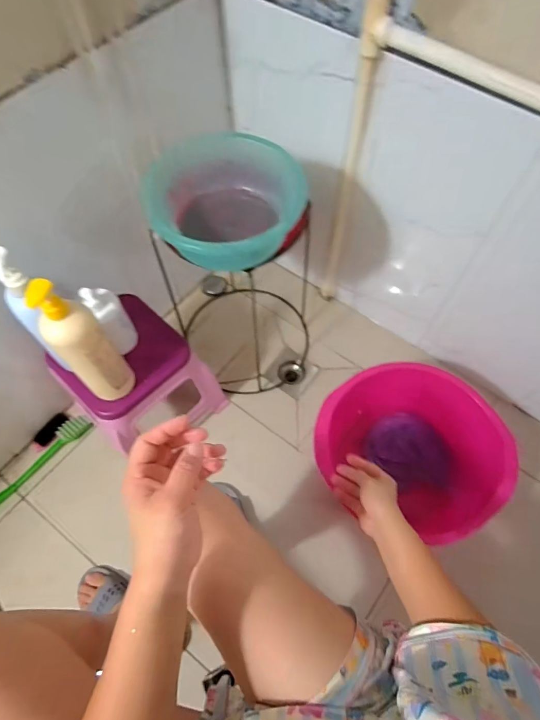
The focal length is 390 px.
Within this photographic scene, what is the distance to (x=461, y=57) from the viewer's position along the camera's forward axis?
0.66 metres

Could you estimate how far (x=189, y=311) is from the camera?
123.3cm

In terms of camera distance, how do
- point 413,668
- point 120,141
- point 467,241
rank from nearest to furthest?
point 413,668 → point 120,141 → point 467,241

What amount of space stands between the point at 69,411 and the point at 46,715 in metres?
0.75

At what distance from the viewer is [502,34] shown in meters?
0.70

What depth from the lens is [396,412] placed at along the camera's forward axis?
0.97 metres

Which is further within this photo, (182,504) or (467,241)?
(467,241)

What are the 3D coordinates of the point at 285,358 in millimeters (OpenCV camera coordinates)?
(50, 10, 1159)

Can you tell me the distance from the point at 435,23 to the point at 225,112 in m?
0.51

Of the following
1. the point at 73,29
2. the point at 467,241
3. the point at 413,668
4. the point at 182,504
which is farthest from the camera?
the point at 467,241

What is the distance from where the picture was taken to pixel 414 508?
2.921ft

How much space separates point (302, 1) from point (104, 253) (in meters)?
0.61

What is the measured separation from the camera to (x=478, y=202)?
2.842 ft

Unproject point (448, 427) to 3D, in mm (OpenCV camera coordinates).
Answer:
(424, 168, 886)

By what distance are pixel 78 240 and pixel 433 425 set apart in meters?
0.91

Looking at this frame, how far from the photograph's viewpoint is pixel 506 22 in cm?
69.5

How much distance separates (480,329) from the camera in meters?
1.14

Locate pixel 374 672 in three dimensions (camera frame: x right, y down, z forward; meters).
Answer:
(0.114, 0.342, 0.370)

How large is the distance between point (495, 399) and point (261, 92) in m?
0.99

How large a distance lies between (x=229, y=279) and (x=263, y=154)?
0.56m

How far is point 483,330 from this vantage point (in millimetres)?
1135

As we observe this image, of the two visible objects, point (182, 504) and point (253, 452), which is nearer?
point (182, 504)

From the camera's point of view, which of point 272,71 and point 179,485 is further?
point 272,71
